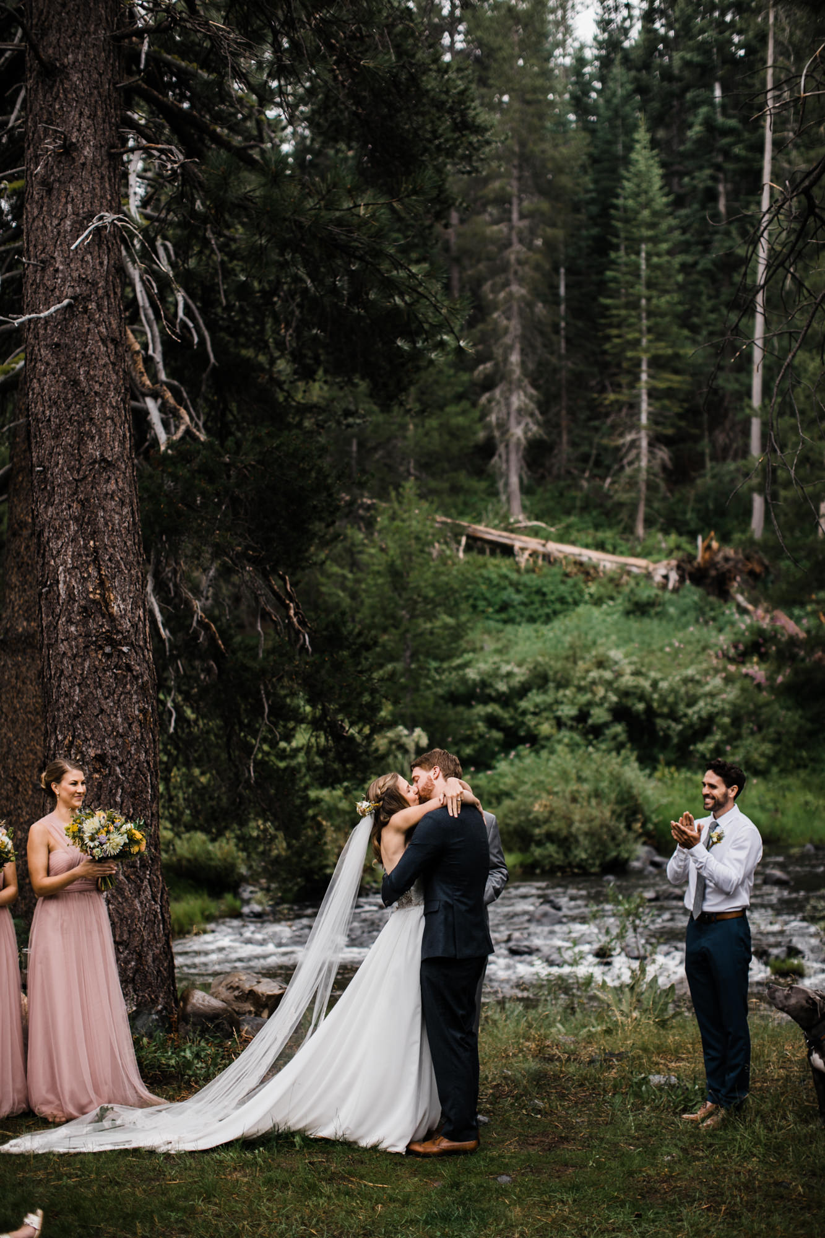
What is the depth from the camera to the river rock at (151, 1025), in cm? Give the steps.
Edge pixels: (129, 1022), (169, 1022)
Physical span across the view ≈ 26.9 cm
Span in pixels = 169 − 129 = 40 px
Focal length ≈ 1050 px
Depth = focal length × physical span ÷ span in pixels = 1050 × 26.9 ÷ 40 = 706.1 cm
